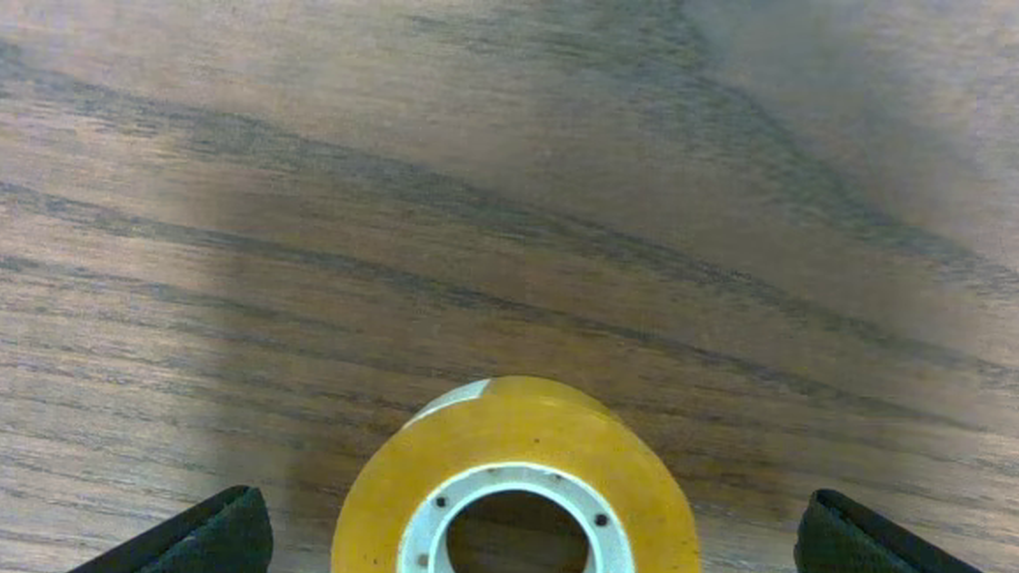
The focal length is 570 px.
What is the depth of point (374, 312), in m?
0.104
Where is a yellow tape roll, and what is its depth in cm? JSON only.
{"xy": [515, 432], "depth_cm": 8.4}
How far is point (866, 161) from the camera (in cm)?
10.2
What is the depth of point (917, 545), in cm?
7.3
